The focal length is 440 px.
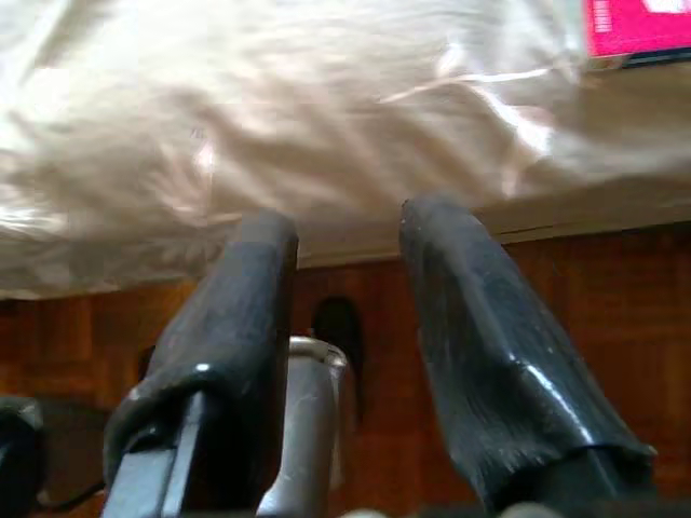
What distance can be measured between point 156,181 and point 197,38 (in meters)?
0.085

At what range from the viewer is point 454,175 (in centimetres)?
23.3

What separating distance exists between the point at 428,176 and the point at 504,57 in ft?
0.227

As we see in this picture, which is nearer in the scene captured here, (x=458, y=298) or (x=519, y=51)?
(x=458, y=298)

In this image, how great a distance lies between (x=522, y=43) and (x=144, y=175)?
0.720ft

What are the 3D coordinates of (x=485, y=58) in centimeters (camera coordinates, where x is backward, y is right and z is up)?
(-21.6, 7.3, 9.9)

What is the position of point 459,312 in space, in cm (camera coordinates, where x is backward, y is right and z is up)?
(-6.3, 1.7, -0.9)

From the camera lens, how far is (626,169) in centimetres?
22.2

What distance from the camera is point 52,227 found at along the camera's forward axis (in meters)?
0.288

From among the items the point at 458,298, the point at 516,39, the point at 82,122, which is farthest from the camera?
the point at 82,122

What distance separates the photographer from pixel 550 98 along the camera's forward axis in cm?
21.4

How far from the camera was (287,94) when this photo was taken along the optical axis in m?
0.231

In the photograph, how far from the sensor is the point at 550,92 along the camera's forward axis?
8.39 inches

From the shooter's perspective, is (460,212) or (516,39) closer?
(460,212)

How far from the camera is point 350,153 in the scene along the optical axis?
23.6 cm

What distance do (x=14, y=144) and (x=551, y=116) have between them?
1.000ft

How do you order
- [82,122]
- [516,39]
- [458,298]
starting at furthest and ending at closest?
[82,122] → [516,39] → [458,298]

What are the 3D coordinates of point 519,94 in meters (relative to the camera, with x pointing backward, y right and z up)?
(-0.216, 0.090, 0.081)

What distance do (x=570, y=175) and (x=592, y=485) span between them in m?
0.203

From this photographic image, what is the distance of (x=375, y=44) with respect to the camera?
22.3 centimetres

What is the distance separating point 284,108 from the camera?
23.3cm

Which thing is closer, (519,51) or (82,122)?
(519,51)
